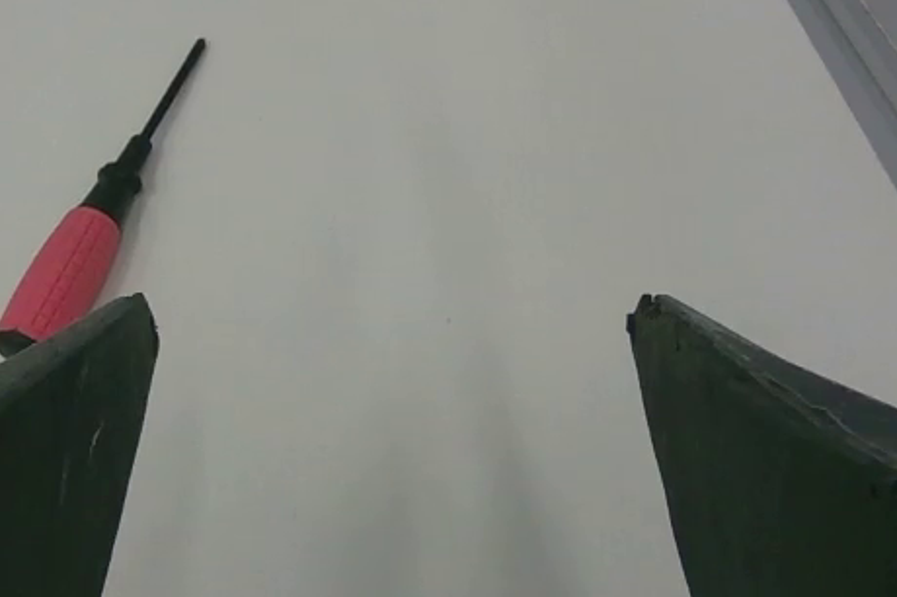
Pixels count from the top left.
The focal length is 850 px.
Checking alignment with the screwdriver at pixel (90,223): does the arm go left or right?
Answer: left
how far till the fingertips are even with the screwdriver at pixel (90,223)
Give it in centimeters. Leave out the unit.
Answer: 9.7
